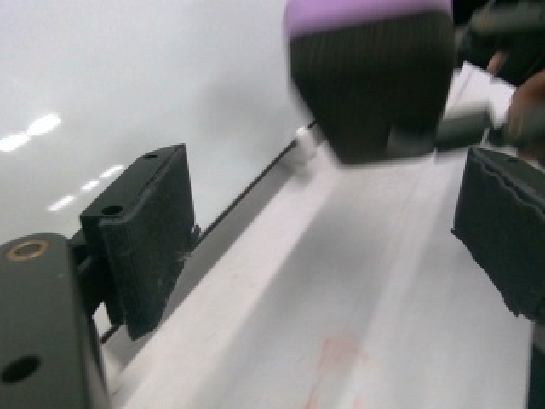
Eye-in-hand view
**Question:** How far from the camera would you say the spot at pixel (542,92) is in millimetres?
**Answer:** From the lens, the spot at pixel (542,92) is about 190 millimetres away.

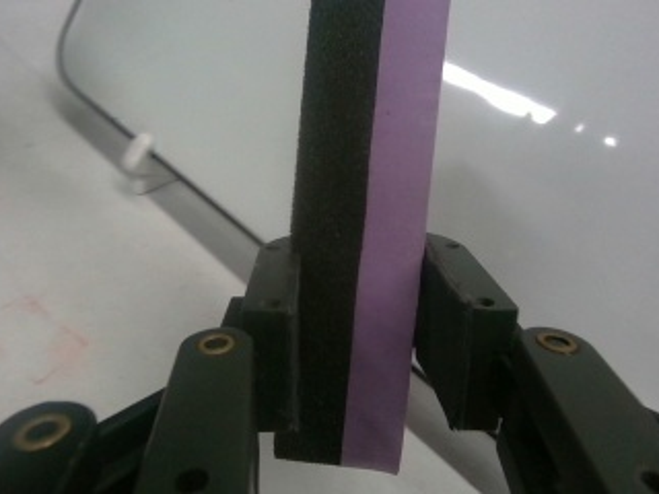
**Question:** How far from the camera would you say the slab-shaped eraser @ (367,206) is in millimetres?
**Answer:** From the lens, the slab-shaped eraser @ (367,206) is about 90 millimetres away.

